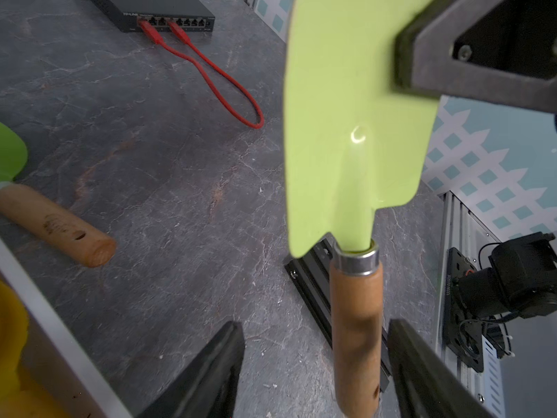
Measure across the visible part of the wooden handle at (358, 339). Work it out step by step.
True span ≈ 2.0 cm
Edges: (332, 339), (381, 339)
Span in pixels = 381 - 332 = 49 px
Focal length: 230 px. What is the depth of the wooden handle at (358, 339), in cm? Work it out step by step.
Depth = focal length × true span / span in pixels = 230 × 2.0 / 49 = 9.4 cm
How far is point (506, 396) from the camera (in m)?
0.339
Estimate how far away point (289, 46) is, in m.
0.055
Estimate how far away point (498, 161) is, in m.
0.555
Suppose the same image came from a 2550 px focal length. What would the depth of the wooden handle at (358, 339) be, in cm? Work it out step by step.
Depth = focal length × true span / span in pixels = 2550 × 2.0 / 49 = 104.1 cm
